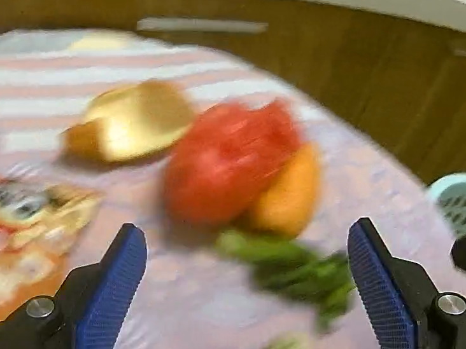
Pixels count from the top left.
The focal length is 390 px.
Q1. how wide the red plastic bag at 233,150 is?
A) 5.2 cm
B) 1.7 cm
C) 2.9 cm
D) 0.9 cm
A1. A

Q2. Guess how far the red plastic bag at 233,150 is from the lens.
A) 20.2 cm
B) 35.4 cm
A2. A

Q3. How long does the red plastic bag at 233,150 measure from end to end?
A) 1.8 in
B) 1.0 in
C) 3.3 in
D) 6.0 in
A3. C

